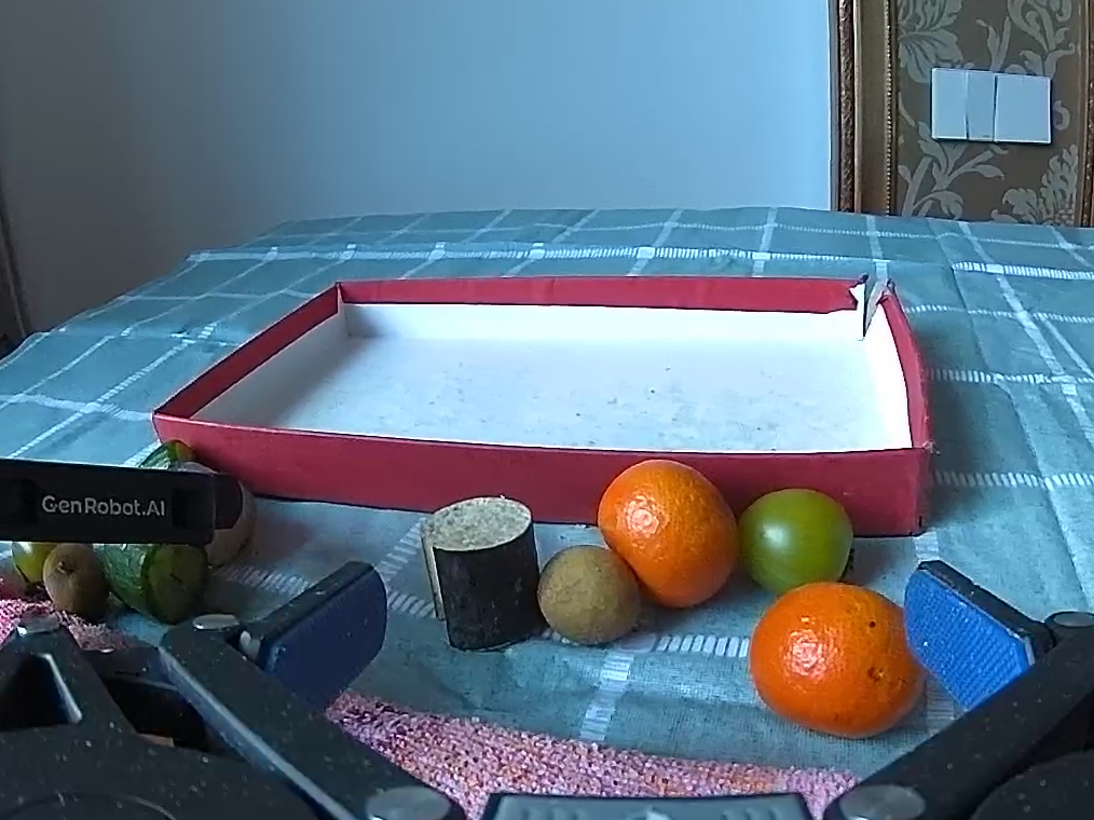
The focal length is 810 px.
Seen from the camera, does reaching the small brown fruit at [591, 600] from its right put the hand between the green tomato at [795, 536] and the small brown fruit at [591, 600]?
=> Yes.
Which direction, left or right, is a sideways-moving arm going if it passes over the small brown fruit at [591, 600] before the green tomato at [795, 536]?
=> Right.
